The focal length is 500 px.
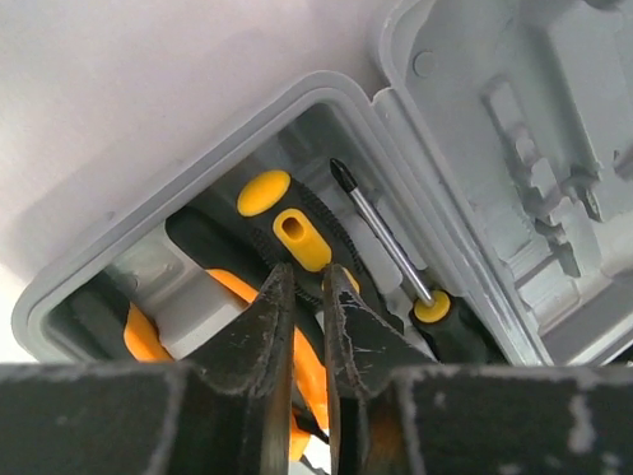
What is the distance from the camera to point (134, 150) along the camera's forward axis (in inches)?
5.77

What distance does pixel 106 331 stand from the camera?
0.148 meters

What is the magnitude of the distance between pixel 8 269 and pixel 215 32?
95 mm

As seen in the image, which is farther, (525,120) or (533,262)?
(533,262)

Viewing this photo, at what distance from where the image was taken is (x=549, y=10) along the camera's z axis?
16.0 cm

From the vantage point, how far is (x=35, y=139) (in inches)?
5.38

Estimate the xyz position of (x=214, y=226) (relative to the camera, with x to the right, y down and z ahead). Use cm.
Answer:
(-3.1, -0.4, 14.9)

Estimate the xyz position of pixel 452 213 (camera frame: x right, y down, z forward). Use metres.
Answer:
(0.047, -0.008, 0.171)

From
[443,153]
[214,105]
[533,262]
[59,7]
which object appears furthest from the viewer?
[533,262]

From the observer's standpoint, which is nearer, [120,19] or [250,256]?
[120,19]

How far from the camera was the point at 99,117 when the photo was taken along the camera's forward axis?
14.0 cm

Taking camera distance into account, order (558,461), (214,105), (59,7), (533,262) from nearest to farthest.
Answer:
(558,461) < (59,7) < (214,105) < (533,262)

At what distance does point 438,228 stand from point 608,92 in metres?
0.082

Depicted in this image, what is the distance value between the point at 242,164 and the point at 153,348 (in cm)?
6.3

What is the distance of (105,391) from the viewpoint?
0.033m

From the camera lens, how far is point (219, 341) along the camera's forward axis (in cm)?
8.9

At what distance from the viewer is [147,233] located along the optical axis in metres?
0.144

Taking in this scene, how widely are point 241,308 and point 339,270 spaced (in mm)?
39

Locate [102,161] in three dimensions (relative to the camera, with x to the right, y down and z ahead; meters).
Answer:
(-0.063, -0.023, 0.145)

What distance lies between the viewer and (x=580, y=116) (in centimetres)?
17.7

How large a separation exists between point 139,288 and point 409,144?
0.317 feet
